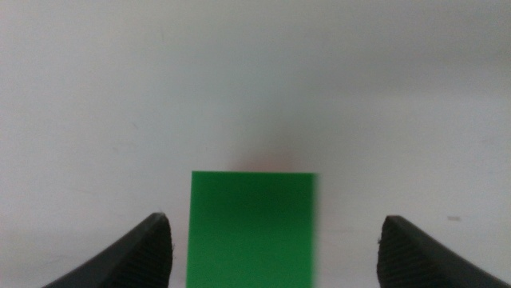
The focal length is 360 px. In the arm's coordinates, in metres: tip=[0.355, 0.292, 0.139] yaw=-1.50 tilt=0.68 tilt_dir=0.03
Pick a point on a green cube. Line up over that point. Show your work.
Green cube: pixel (251, 228)
Going straight down, the gripper lands at: (268, 247)
Error right in the picture ~ -0.006 m
Error up in the picture ~ 0.007 m
Picture right, in the arm's axes = (cos(yaw), sin(yaw)) = (cos(-1.50), sin(-1.50)) = (0.071, -0.997)
Picture up, in the arm's axes = (-sin(yaw), cos(yaw)) = (0.997, 0.071)
Move = error right * picture right + error up * picture up = -0.006 * (0.071, -0.997) + 0.007 * (0.997, 0.071) = (0.007, 0.006) m
New position = tip + move = (0.355, 0.292) + (0.007, 0.006) = (0.362, 0.298) m
Length of the move = sqrt(0.007**2 + 0.006**2) = 0.009 m
Lined up to begin with (within 0.02 m)? 0.009 < 0.02, so yes
